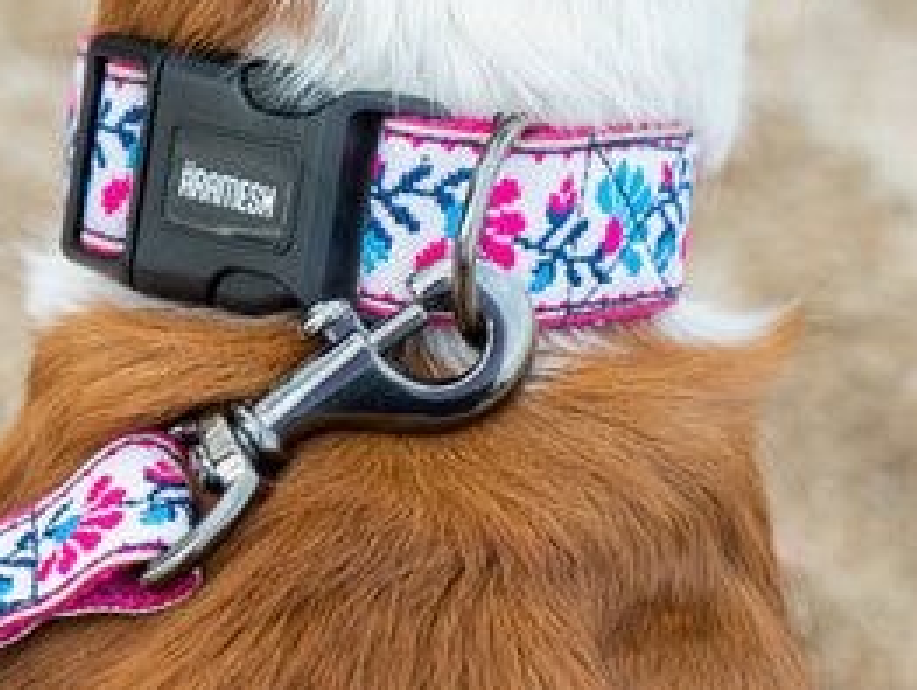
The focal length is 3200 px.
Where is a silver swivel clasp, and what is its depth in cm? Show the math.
Location: (369, 376)
Edges: (141, 572), (523, 124)
Size in pixels = √((523 − 141)² + (572 − 124)²) = 589 px
Real size ≈ 8.8 cm
Depth = focal length × real size / size in pixels = 3200 × 8.8 / 589 = 47.8 cm
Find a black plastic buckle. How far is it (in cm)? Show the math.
Location: (236, 180)
Edges: (75, 145), (365, 211)
Size in pixels = √((365 − 75)² + (211 − 145)²) = 297 px
Real size ≈ 4.5 cm
Depth = focal length × real size / size in pixels = 3200 × 4.5 / 297 = 48.5 cm
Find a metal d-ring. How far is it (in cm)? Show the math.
Location: (477, 222)
Edges: (460, 330), (509, 110)
Size in pixels = √((509 − 460)² + (330 − 110)²) = 225 px
Real size ≈ 3.4 cm
Depth = focal length × real size / size in pixels = 3200 × 3.4 / 225 = 48.4 cm
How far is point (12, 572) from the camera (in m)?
0.472
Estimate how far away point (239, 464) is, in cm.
47.7
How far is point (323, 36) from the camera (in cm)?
48.9
